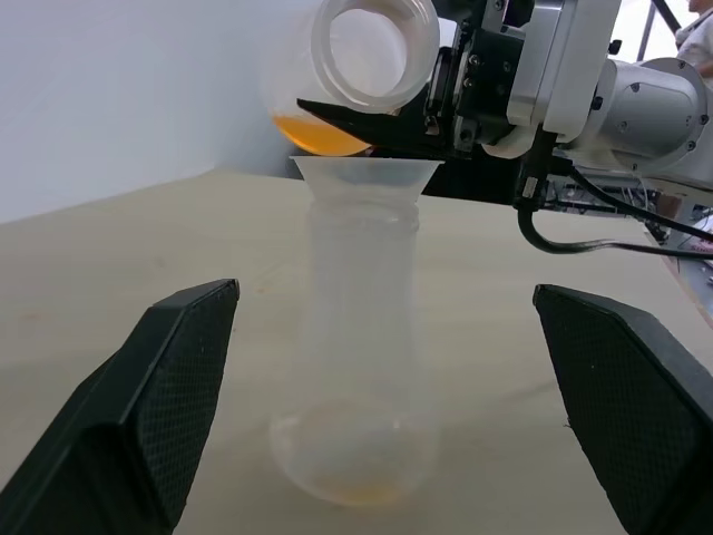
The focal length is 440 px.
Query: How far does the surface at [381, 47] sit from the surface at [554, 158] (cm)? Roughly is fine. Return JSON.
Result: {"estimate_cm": 10}
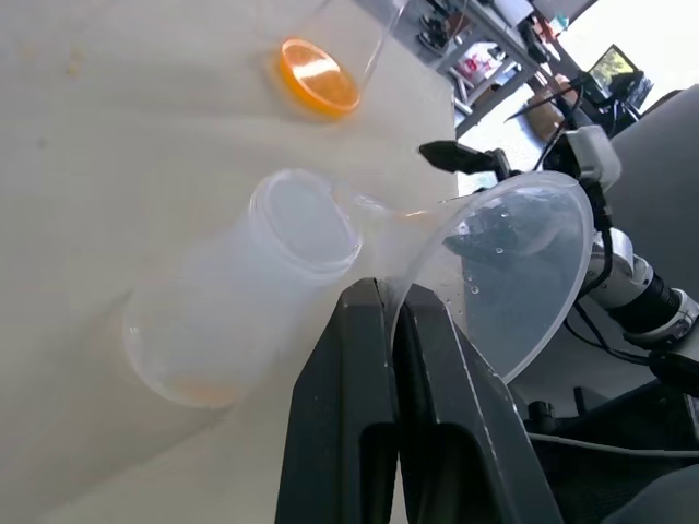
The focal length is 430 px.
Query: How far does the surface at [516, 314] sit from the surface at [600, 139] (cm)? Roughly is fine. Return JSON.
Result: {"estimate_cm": 25}
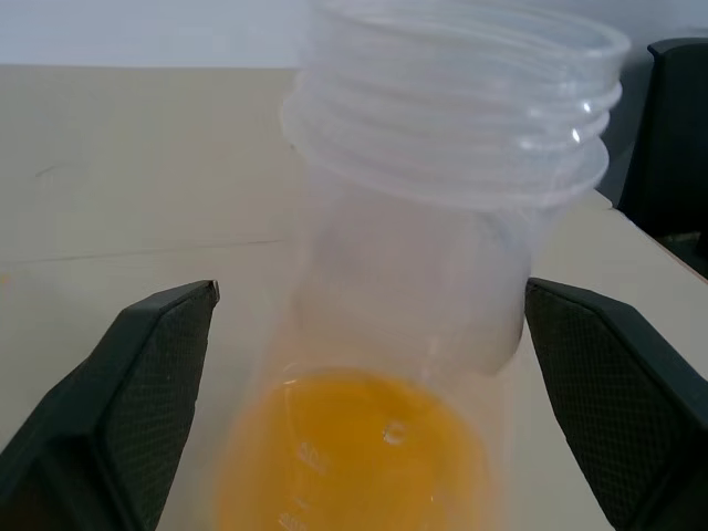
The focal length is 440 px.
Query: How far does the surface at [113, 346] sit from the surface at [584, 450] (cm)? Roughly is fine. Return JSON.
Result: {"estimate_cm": 8}
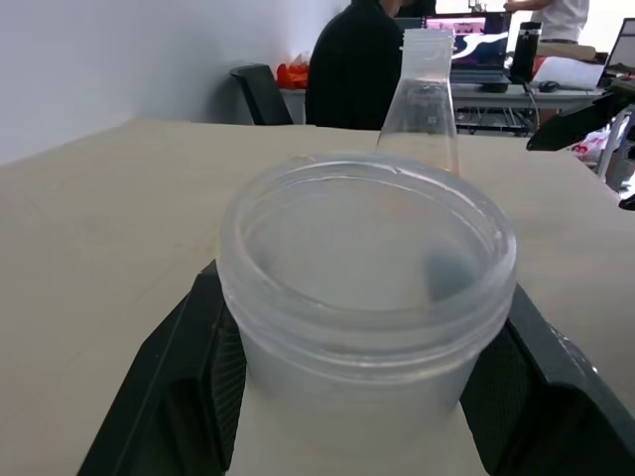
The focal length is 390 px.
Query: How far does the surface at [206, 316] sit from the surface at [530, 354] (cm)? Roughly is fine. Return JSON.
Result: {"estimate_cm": 5}
